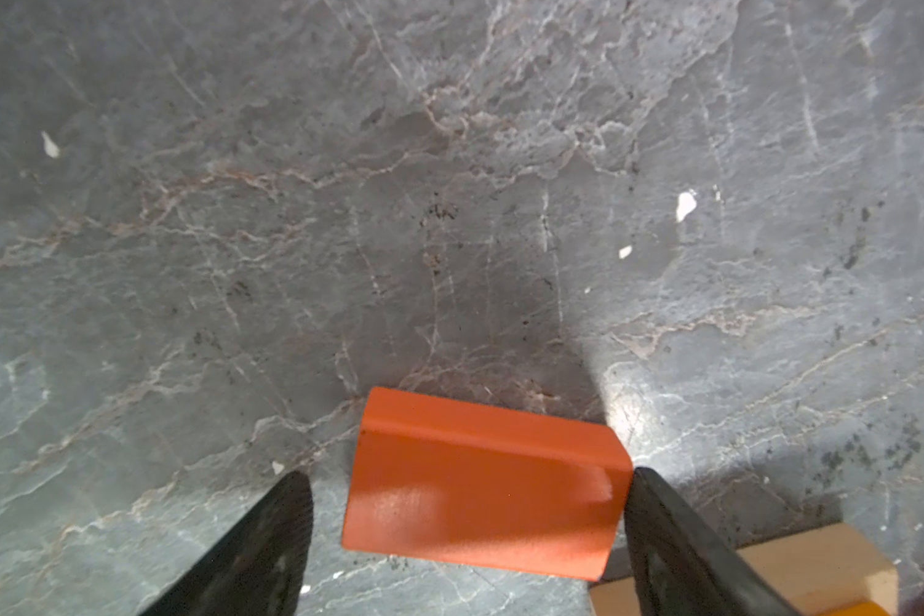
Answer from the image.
### What length does the orange bar near (485, 486) have? Roughly is fine. Spell it out.
Six centimetres

### Tell me the distance between the camera and the orange bar near (485, 486). Roughly is fine. Spell it out.
Nine centimetres

